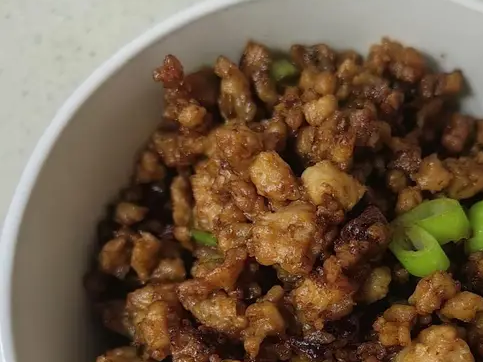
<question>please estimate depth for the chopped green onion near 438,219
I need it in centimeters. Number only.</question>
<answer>20.0</answer>
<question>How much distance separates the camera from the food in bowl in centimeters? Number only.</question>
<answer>19.5</answer>
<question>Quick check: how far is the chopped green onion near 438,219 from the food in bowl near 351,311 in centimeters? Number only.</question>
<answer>2.3</answer>
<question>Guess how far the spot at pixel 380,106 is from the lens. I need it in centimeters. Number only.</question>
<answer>20.9</answer>
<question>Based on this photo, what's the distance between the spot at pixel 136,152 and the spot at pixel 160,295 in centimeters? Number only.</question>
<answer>3.2</answer>
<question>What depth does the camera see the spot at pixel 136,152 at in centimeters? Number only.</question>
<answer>21.8</answer>
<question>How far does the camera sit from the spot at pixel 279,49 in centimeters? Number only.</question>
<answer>21.7</answer>
